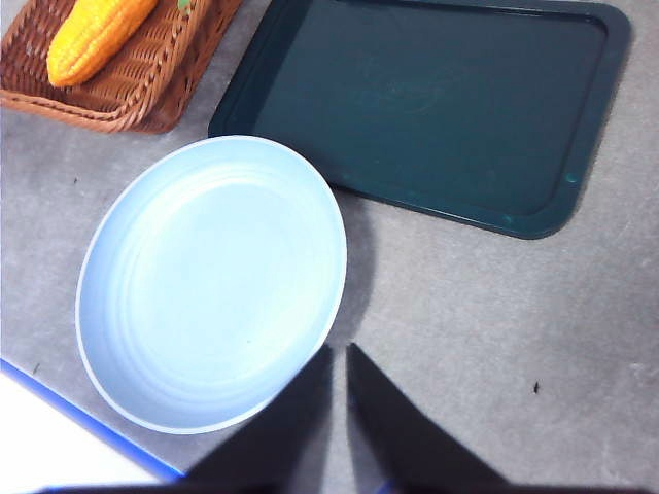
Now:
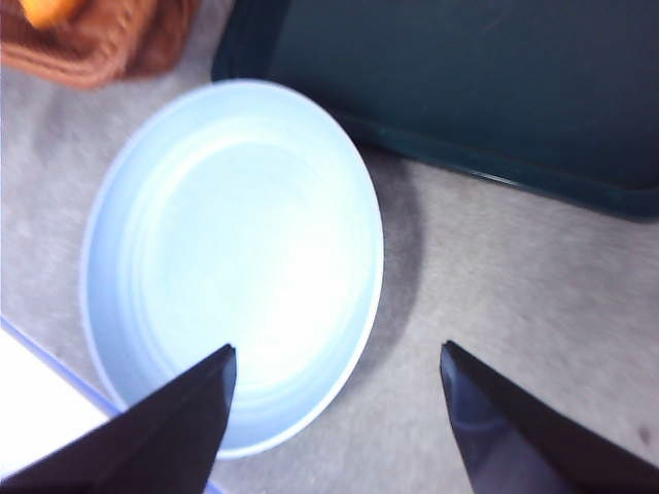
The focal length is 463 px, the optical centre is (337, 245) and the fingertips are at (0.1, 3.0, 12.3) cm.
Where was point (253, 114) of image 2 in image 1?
[244, 161]
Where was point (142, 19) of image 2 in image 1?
[161, 81]
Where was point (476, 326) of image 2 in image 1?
[415, 318]
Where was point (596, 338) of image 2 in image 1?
[500, 320]
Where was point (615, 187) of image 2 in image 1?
[510, 214]
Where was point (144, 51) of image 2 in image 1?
[156, 109]
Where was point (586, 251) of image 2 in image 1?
[491, 260]
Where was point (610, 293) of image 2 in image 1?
[508, 288]
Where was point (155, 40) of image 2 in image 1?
[165, 103]
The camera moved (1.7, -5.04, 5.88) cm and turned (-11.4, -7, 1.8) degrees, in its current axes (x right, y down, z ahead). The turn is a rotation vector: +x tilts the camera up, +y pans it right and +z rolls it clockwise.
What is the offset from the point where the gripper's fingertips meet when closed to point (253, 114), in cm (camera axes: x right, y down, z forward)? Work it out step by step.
In image 1: (244, 161)
Lens distortion: small
Without the rotation = (244, 161) rotated by (11.4, 7, -1.8) degrees = (294, 66)
Shift in y = 66 - 114 = -48 px
Pixels from centre = 66 - 245 = -179 px
Depth = (focal length × move down - pixels from centre × move ahead) / shift = (463 × (-5.04) - (-179) × 5.88) / (-48) = (-2333.52 - (-1052.52)) / (-48) = -1281 / (-48) = 26.7 cm
Right of the camera = (x - centre x) × depth / focal length = (253 - 337) × 26.7 / 463 = -4.8 cm
Down from the camera = (y - centre y) × depth / focal length = (114 - 245) × 26.7 / 463 = -7.6 cm
Offset = (right, down, depth) - fingertips = (-4.8, -7.6, 26.7) - (0.1, 3.0, 12.3) = (-4.9, -10.6, 14.4) cm
Between the fingers? no
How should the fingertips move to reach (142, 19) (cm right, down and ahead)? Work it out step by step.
In image 1: (161, 81)
Lens distortion: small
Without the rotation = (161, 81) rotated by (11.4, 7, -1.8) degrees = (203, -17)
Shift in x = 203 - 142 = 61 px
Pixels from centre = 203 - 337 = -134 px
Depth = (focal length × move right - pixels from centre × move ahead) / shift = (463 × 1.7 - (-134) × 5.88) / 61 = (787.1 - (-787.92)) / 61 = 1575.02 / 61 = 25.8 cm
Right of the camera = (x - centre x) × depth / focal length = (142 - 337) × 25.8 / 463 = -10.9 cm
Down from the camera = (y - centre y) × depth / focal length = (19 - 245) × 25.8 / 463 = -12.6 cm
Offset = (right, down, depth) - fingertips = (-10.9, -12.6, 25.8) - (0.1, 3.0, 12.3) = (-11.0, -15.6, 13.5) cm
Between the fingers? no
